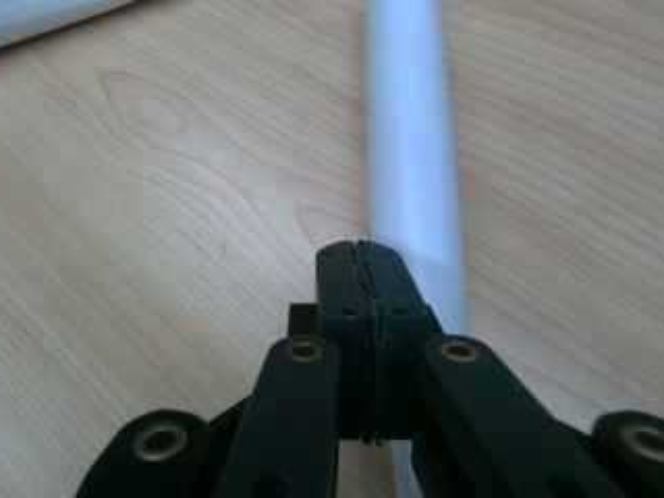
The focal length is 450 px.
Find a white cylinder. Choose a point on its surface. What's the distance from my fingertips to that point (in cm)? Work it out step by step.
Where the fingertips would meet: pixel (352, 275), depth ≈ 11.2 cm
White cylinder: pixel (409, 133), depth ≈ 13.2 cm
Forward = object depth - fingertip depth = 13.2 - 11.2 = 2.0 cm
Right of the fingertips ≈ 1.8 cm
Down from the fingertips ≈ -4.0 cm
Total distance = sqrt(forward^2 + right^2 + down^2) = sqrt(2.0^2 + 1.8^2 + (-4.0)^2) = 4.8 cm
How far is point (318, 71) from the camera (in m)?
0.161
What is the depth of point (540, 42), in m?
0.157
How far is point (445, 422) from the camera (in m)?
0.061
